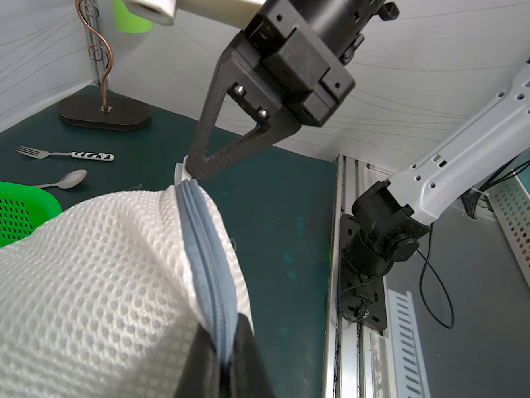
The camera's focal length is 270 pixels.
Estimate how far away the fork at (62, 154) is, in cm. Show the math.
Physical size ~ 18.7 cm
Edges: (16, 151), (113, 159)
Size in the image = sqrt((113 - 16)**2 + (159 - 151)**2) = 97 px
Distance from the camera = focal length * physical size / size in the image = 270 * 18.7 / 97 = 52.1 cm
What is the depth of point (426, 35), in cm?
50.7
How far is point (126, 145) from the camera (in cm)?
60.4
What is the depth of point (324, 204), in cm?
55.8
